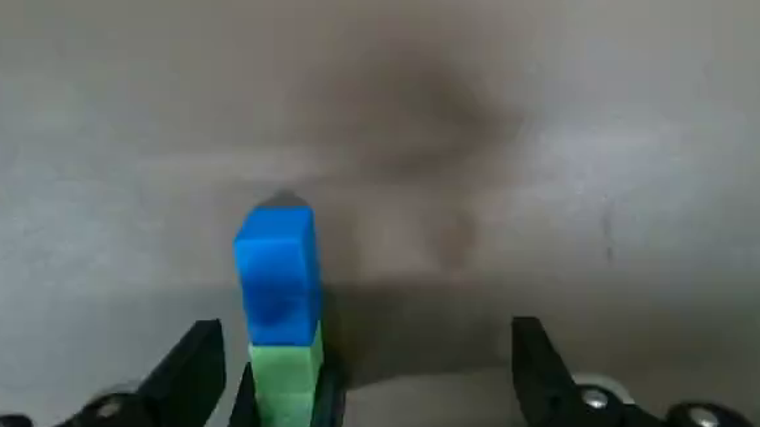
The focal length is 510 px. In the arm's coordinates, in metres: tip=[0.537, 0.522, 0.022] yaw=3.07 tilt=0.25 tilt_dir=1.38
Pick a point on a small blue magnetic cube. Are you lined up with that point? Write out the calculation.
Small blue magnetic cube: at (275, 253)
Going straight down, the gripper lands at: (376, 294)
Gap right in the image ≈ -0.024 m
Gap up in the image ≈ 0.031 m
Image right, in the arm's axes = (cos(yaw), sin(yaw)) = (cos(3.07), sin(3.07)) = (-0.997, 0.072)
Image up, in the arm's axes = (-sin(yaw), cos(yaw)) = (-0.072, -0.997)
Move = gap right · image right + gap up · image up = -0.024 · (-0.997, 0.072) + 0.031 · (-0.072, -0.997) = (0.022, -0.033) m
Goal = tip + move = (0.537, 0.522) + (0.022, -0.033) = (0.559, 0.489) m
Distance to move = √(0.022² + (-0.033)²) = 0.040 m
Lined up (within 0.02 m)? 0.040 ≥ 0.02, so no
